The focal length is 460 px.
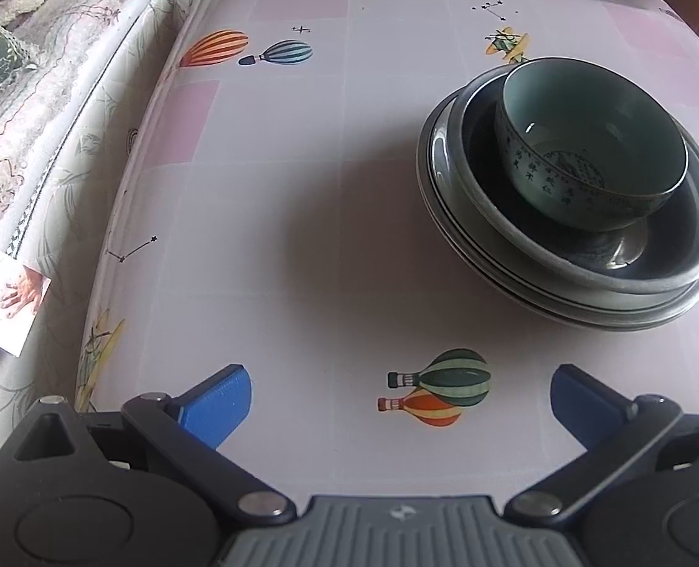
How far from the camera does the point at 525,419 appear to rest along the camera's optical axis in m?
0.214

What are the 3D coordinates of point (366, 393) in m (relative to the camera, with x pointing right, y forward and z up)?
(0.008, 0.226, -0.054)

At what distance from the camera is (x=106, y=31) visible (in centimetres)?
38.2

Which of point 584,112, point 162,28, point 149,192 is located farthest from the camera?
point 162,28

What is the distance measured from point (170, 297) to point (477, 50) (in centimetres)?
33.0

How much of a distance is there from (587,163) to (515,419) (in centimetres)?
17.4

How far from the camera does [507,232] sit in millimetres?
197

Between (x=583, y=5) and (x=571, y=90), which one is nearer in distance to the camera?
(x=571, y=90)

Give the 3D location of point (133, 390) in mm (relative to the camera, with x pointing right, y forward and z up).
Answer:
(-118, 228, -58)

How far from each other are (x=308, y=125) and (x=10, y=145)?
0.749ft

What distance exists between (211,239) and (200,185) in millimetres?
47

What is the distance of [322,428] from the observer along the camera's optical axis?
218 millimetres

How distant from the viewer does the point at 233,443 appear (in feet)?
0.705

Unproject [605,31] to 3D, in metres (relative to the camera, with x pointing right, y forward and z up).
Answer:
(0.281, 0.406, 0.283)

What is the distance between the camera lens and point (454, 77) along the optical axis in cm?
35.0

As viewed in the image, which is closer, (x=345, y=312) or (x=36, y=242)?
(x=345, y=312)

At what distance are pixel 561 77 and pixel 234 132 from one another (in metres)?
0.230

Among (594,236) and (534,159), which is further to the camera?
(594,236)

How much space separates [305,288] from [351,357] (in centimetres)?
4.7

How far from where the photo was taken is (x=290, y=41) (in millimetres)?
385

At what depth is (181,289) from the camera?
0.846ft

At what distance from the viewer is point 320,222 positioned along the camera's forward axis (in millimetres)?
279

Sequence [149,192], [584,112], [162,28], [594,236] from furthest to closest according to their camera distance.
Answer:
[162,28] > [149,192] > [584,112] > [594,236]
